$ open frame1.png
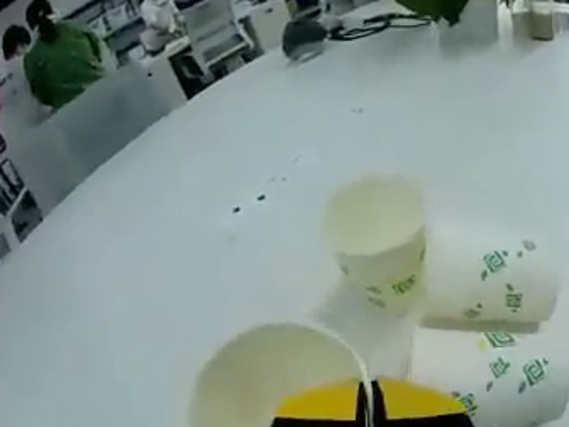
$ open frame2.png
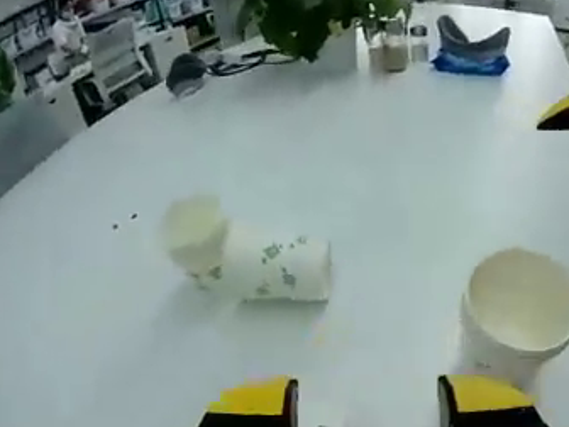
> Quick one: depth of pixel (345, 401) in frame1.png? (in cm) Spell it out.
Nine centimetres.
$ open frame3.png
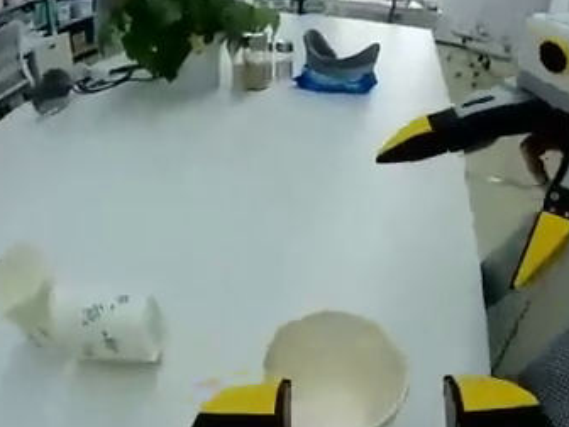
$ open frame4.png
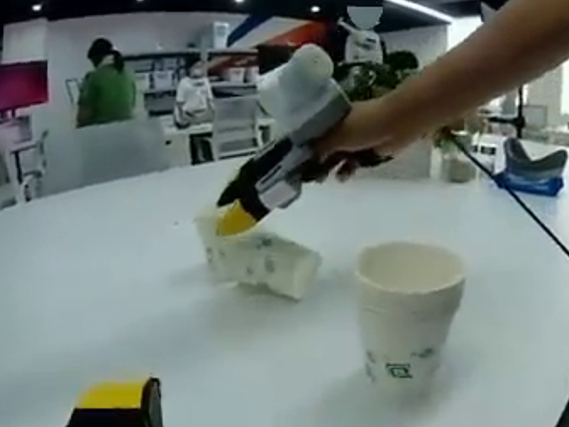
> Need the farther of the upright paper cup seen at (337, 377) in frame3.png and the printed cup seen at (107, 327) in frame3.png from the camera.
The printed cup.
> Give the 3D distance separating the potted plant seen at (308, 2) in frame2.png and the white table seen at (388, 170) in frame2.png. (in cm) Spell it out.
Forty-one centimetres.
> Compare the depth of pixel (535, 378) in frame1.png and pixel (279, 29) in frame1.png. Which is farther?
Pixel (279, 29) in frame1.png.
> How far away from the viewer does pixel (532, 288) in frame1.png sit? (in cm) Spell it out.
Seventeen centimetres.
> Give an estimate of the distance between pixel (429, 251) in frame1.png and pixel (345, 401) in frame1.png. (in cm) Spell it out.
Thirteen centimetres.
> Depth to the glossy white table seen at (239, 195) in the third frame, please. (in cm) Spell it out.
Forty-five centimetres.
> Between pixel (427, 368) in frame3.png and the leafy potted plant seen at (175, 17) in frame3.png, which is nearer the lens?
Pixel (427, 368) in frame3.png.
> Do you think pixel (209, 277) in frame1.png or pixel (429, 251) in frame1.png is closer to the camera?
Pixel (429, 251) in frame1.png.
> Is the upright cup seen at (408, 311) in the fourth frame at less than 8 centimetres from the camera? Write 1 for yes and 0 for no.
0
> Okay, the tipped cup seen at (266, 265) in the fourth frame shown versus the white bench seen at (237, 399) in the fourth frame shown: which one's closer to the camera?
The white bench.
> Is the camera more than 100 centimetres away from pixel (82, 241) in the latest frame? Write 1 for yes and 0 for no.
0
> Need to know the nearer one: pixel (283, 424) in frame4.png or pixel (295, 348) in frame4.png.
Pixel (283, 424) in frame4.png.
